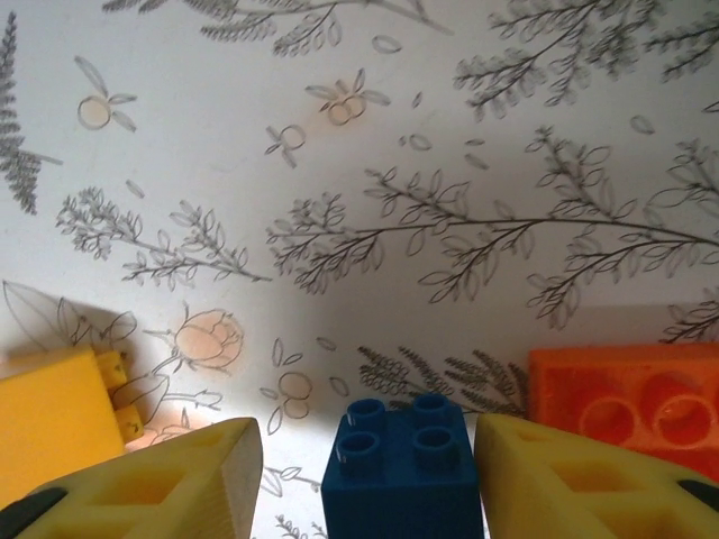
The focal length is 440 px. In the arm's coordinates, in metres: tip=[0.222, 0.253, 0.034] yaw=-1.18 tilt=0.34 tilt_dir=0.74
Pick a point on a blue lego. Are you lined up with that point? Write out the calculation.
Blue lego: pixel (400, 474)
Spot straight below the gripper: (368, 436)
Offset right in the image ≈ 0.007 m
Offset up in the image ≈ -0.004 m
Image right, in the arm's axes = (cos(yaw), sin(yaw)) = (cos(-1.18), sin(-1.18)) = (0.381, -0.925)
Image up, in the arm's axes = (-sin(yaw), cos(yaw)) = (0.925, 0.381)
Move = offset right * image right + offset up * image up = 0.007 * (0.381, -0.925) + (-0.004) * (0.925, 0.381) = (-0.001, -0.008) m
New position = tip + move = (0.222, 0.253) + (-0.001, -0.008) = (0.221, 0.245) m
Length of the move = sqrt((-0.001)^2 + (-0.008)^2) = 0.008 m
Lined up (within 0.02 m)? 0.008 < 0.02, so yes
